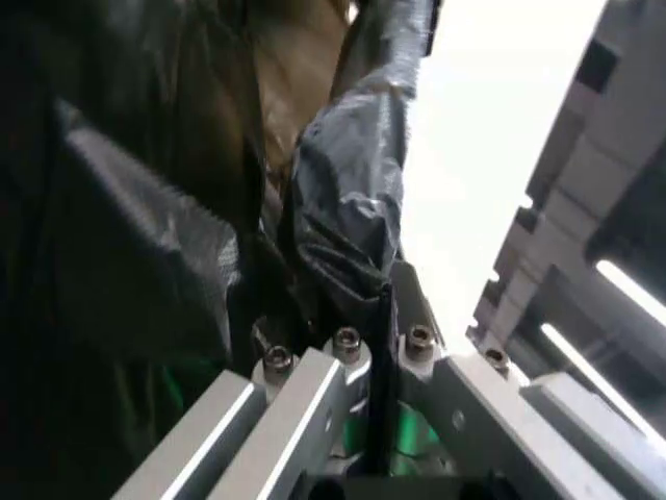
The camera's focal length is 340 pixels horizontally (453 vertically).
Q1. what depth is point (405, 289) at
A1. 11.7 cm.

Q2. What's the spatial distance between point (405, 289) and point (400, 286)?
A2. 0.2 cm.

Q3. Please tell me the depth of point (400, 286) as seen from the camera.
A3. 11.8 cm.

